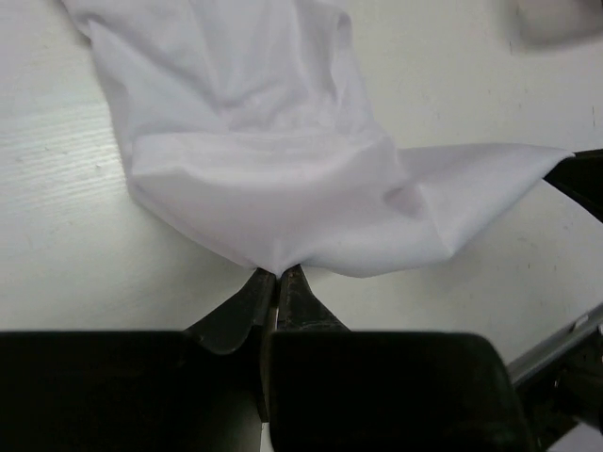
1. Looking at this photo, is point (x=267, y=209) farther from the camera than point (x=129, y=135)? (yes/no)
no
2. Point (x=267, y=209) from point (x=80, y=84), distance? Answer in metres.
0.173 m
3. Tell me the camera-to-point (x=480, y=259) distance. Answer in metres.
0.430 m
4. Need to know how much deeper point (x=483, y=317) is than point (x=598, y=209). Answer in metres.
0.220 m
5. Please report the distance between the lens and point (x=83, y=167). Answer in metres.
0.272 m
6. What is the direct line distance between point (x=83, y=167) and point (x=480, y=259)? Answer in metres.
0.414 m
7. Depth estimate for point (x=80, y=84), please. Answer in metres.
0.269 m
